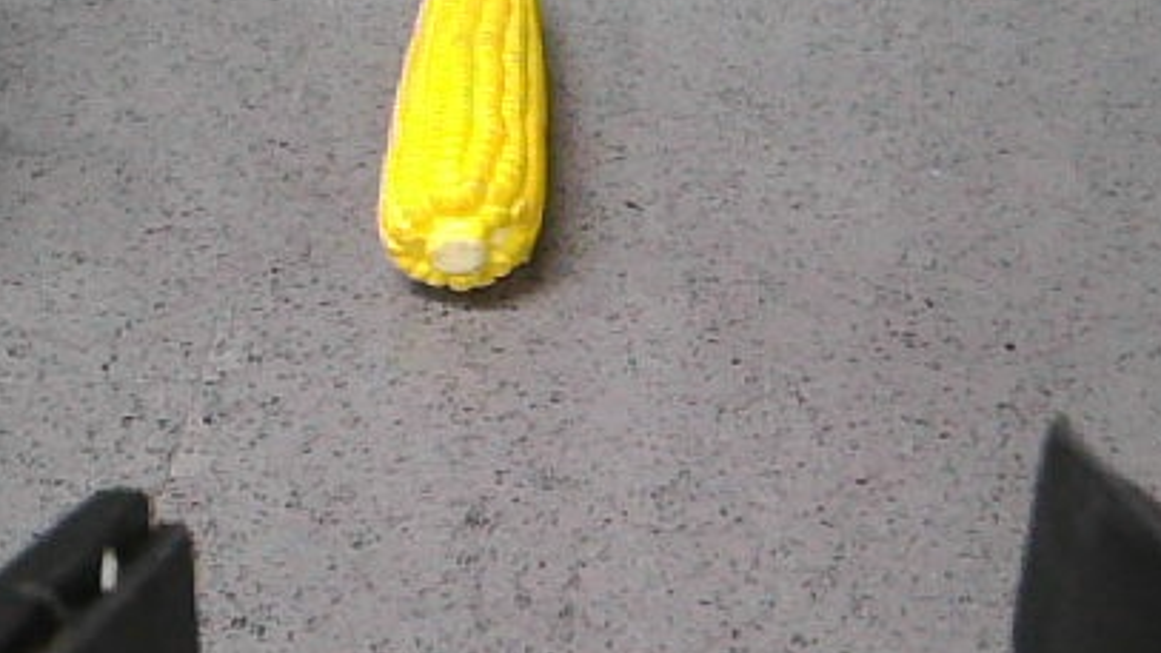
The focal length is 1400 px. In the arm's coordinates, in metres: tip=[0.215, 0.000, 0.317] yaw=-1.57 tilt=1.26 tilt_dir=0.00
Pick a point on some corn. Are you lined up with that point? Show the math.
Corn: pixel (463, 155)
Where the gripper would land, going straight down: below the image
Offset right in the image ≈ -0.038 m
Offset up in the image ≈ 0.260 m
Image right, in the arm's axes = (cos(yaw), sin(yaw)) = (cos(-1.57), sin(-1.57)) = (0.001, -1.000)
Image up, in the arm's axes = (-sin(yaw), cos(yaw)) = (1.000, 0.001)
Move = offset right · image right + offset up · image up = -0.038 · (0.001, -1.000) + 0.260 · (1.000, 0.001) = (0.260, 0.038) m
Target = tip + move = (0.215, 0.000) + (0.260, 0.038) = (0.475, 0.038) m
Distance to move = √(0.260² + 0.038²) = 0.263 m
Lined up (within 0.02 m)? 0.263 ≥ 0.02, so no
